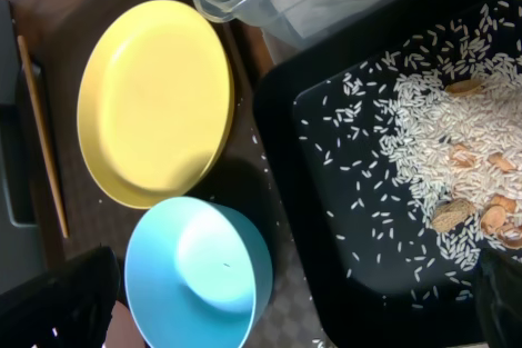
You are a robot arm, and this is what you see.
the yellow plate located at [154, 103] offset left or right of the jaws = 0.13 m to the left
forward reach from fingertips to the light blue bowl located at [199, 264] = 0.16 m
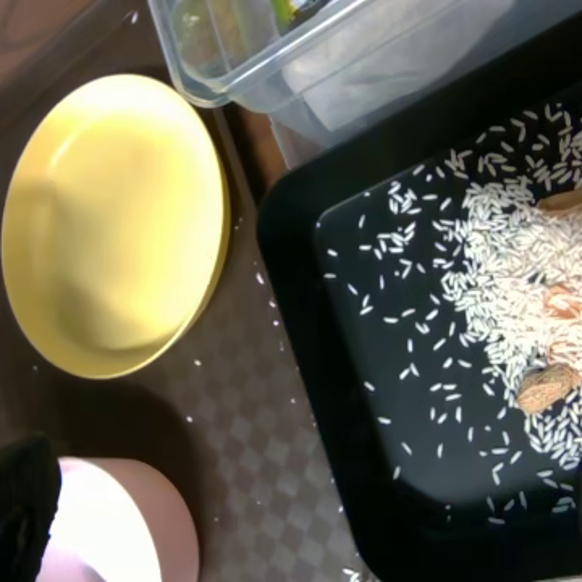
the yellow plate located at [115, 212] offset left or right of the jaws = 0.13 m to the left
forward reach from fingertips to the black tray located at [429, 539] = 0.10 m
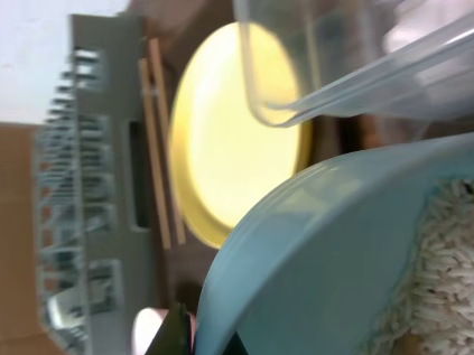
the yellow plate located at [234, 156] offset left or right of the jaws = 0.03 m to the right
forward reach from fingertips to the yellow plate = 0.23 m
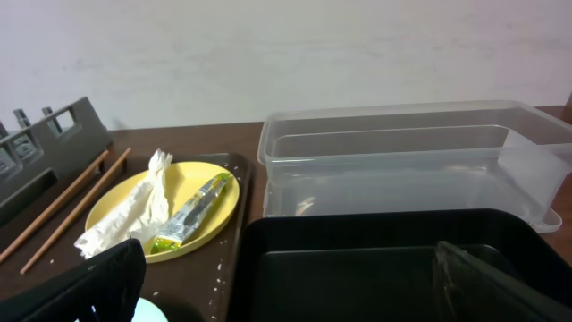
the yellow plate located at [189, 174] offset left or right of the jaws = 0.14 m to the left
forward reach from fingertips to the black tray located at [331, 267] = 0.14 m
